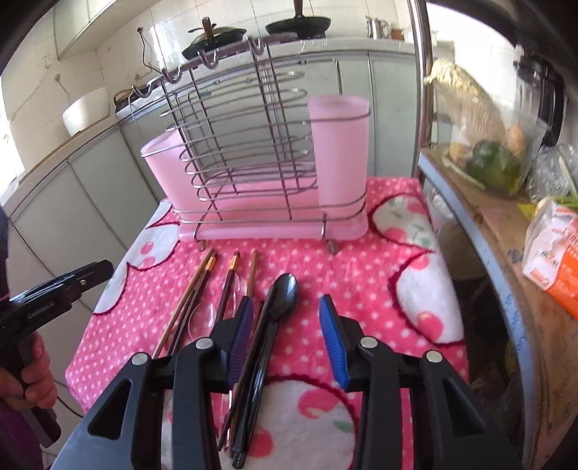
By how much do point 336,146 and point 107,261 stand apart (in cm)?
24.6

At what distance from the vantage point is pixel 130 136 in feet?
2.67

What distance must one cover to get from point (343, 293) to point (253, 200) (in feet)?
0.59

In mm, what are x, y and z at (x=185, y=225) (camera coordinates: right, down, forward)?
(-156, -32, 312)

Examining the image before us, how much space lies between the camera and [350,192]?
22.4 centimetres

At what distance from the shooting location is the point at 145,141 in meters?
0.85

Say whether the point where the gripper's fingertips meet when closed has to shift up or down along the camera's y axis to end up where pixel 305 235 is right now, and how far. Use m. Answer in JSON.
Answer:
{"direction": "up", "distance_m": 0.049}

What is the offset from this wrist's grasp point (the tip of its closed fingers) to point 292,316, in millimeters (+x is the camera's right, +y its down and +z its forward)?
(4, 37, 96)

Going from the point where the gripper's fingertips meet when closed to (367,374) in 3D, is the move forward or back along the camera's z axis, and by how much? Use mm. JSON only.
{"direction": "back", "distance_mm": 65}

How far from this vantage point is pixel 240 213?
0.30 m

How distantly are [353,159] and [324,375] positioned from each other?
0.664 feet

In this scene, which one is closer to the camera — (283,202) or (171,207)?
(283,202)

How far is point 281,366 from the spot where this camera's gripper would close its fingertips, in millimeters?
96

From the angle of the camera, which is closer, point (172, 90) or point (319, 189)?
point (319, 189)

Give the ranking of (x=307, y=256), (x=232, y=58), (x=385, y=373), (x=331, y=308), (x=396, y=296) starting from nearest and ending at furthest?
(x=385, y=373) → (x=331, y=308) → (x=396, y=296) → (x=307, y=256) → (x=232, y=58)

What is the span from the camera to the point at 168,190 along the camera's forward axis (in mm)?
265

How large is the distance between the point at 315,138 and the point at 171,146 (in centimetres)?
15.7

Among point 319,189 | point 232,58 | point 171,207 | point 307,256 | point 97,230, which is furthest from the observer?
point 97,230

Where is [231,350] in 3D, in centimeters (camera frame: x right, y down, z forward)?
(-2.1, 4.0, 7.6)

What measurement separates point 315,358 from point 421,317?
0.11m

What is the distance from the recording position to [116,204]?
31.89 inches

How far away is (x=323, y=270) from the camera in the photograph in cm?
25.9

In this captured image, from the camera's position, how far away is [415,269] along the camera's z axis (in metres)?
0.23

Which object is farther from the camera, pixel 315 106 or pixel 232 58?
pixel 232 58

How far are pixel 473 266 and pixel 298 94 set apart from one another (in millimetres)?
813

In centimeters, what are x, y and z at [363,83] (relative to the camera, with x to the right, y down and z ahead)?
(28.7, -61.7, 64.7)

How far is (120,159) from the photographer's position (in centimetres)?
81.2
